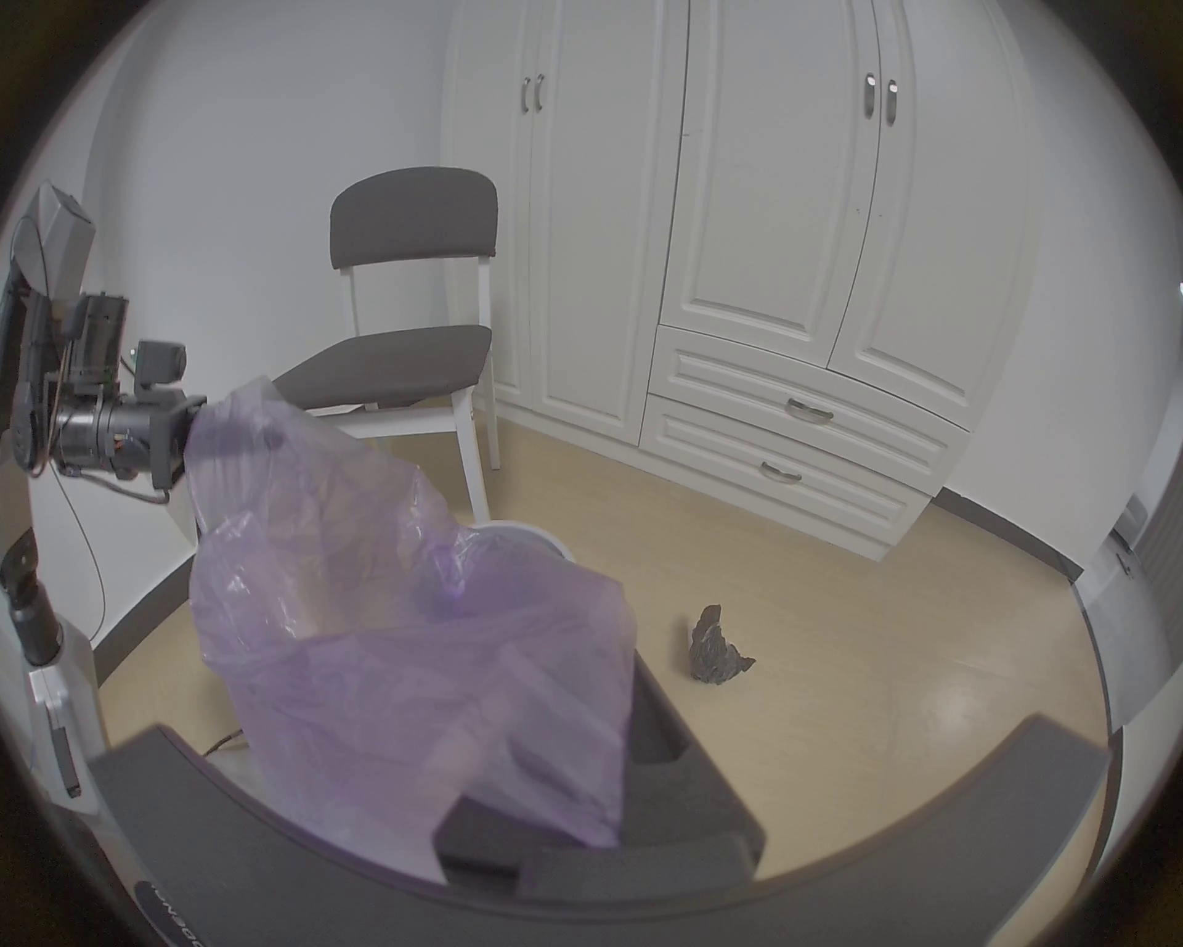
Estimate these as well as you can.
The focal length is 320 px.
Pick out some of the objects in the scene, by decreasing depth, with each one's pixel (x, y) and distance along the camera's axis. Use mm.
dark crumpled object: [713, 660]; 409 mm
gray chair: [422, 380]; 392 mm

